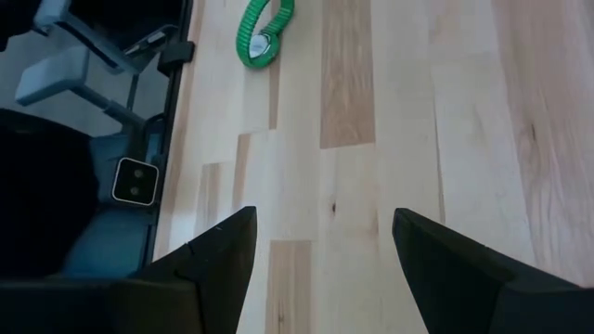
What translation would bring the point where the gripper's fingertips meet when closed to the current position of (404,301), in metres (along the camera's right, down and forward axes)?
(0.059, 0.068, 0.085)

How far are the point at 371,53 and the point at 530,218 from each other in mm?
165

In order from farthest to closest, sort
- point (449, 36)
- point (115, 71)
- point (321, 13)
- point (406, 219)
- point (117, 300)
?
point (115, 71) > point (321, 13) > point (449, 36) > point (406, 219) > point (117, 300)

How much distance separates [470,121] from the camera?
0.670ft

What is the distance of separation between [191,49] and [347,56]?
204 millimetres

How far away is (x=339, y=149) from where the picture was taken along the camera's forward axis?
24.4 centimetres

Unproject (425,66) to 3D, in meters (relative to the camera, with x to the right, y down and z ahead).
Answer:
(0.098, -0.077, 0.228)

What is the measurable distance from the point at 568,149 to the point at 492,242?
0.069 metres

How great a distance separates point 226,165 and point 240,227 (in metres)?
0.217

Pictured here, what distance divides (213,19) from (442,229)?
37.4 cm

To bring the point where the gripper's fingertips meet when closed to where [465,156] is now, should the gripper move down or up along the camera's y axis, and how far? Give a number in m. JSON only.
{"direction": "up", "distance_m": 0.026}

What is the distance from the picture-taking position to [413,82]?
230mm

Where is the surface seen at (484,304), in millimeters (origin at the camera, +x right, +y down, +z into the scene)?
(39, 28, 62)

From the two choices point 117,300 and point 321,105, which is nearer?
point 117,300

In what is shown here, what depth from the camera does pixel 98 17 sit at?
1103mm

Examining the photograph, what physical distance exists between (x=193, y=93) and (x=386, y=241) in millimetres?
267

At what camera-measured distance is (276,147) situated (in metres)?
0.274

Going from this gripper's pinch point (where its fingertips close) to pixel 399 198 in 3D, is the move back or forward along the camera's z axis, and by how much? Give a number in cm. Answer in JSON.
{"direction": "forward", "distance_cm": 10.3}

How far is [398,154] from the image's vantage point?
8.70 inches

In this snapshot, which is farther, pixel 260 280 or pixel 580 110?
pixel 260 280

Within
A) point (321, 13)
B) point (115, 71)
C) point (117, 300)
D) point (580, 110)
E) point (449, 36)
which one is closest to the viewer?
point (117, 300)

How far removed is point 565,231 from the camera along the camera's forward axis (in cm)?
16.6

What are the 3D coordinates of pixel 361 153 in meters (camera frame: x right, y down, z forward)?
(0.051, -0.011, 0.235)

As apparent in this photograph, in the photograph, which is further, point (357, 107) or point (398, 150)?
point (357, 107)

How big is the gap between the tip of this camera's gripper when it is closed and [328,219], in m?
0.127

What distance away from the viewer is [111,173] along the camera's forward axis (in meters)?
0.291

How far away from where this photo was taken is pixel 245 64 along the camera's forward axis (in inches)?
12.12
